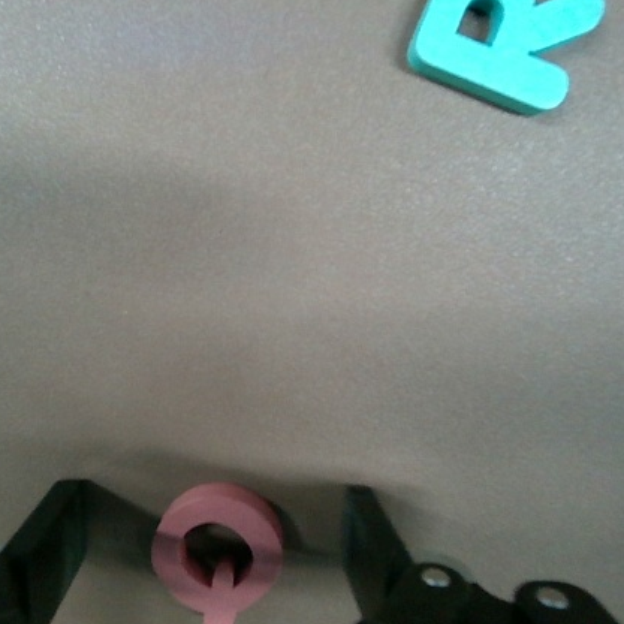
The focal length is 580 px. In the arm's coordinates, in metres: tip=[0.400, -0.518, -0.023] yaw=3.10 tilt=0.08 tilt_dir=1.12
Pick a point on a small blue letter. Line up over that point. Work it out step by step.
Small blue letter: at (502, 71)
Where the gripper would land: (215, 524)
Offset right in the image ≈ 0.066 m
Offset up in the image ≈ 0.116 m
Image right, in the arm's axes = (cos(yaw), sin(yaw)) = (cos(3.10), sin(3.10)) = (-0.999, 0.042)
Image up, in the arm's axes = (-sin(yaw), cos(yaw)) = (-0.042, -0.999)
Move = offset right × image right + offset up × image up = 0.066 × (-0.999, 0.042) + 0.116 × (-0.042, -0.999) = (-0.071, -0.113) m
New position = tip + move = (0.400, -0.518) + (-0.071, -0.113) = (0.329, -0.631) m
Length of the move = √((-0.071)² + (-0.113)²) = 0.133 m
Lined up already (within 0.02 m)? 0.133 ≥ 0.02, so no
